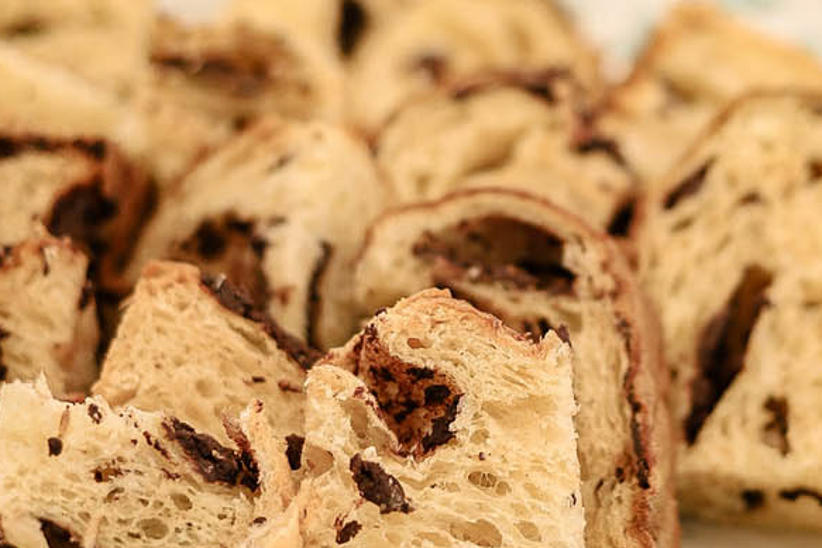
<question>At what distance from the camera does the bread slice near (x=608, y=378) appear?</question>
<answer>440 millimeters</answer>
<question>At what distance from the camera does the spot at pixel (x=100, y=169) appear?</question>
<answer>484 millimeters</answer>
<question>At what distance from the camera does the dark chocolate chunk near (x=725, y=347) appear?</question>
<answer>472 millimeters</answer>
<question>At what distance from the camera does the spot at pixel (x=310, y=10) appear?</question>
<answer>574 millimeters</answer>
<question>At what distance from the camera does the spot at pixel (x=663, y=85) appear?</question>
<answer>548 millimeters</answer>
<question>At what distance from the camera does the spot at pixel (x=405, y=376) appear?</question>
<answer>416 millimeters</answer>
